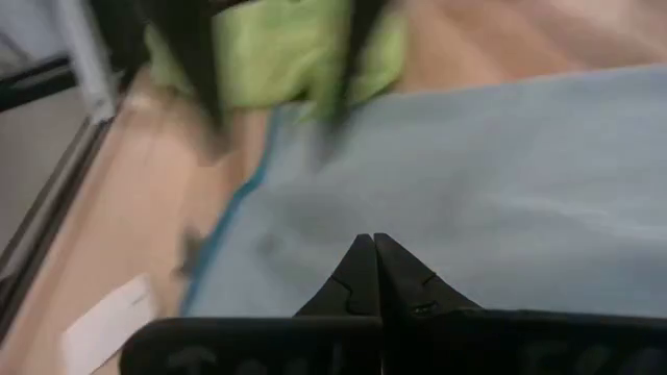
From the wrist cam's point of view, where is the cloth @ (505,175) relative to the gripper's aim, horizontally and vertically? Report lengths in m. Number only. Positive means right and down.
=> (0.076, -0.002)
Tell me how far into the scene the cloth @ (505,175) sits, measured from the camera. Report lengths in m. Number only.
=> 0.171
